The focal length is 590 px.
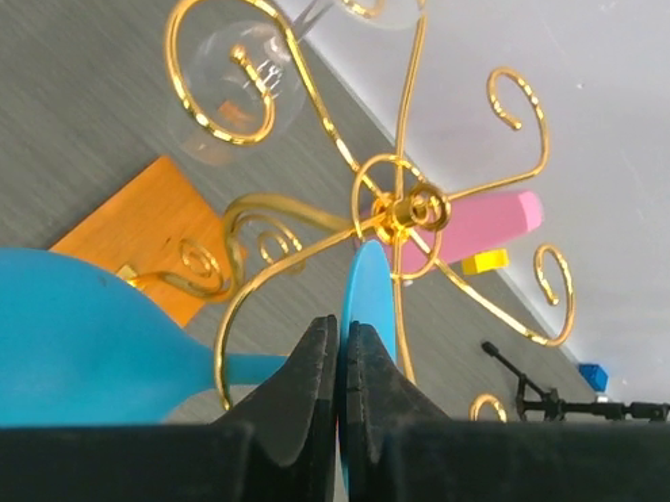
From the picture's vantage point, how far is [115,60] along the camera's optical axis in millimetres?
524

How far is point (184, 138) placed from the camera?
556 mm

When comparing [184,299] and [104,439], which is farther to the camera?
[184,299]

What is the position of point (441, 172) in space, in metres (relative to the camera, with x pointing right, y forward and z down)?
(0.143, 0.780, -0.105)

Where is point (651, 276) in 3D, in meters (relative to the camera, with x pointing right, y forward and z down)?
(0.425, 0.770, 0.035)

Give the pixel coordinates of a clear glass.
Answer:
(211,77)

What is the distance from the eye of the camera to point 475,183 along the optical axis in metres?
0.77

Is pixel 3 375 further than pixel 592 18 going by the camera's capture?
No

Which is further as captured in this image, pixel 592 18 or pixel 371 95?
pixel 371 95

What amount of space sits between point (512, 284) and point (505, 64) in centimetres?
37.0

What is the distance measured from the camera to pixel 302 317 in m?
0.61

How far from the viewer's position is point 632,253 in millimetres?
752

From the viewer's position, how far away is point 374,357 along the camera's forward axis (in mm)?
111

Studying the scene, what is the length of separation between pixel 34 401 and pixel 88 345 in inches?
0.79

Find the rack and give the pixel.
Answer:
(405,211)

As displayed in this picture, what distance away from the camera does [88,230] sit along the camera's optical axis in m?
0.47

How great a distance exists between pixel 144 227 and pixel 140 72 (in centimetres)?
15.0

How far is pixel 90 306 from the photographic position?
177mm

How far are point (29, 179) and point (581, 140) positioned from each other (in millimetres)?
554
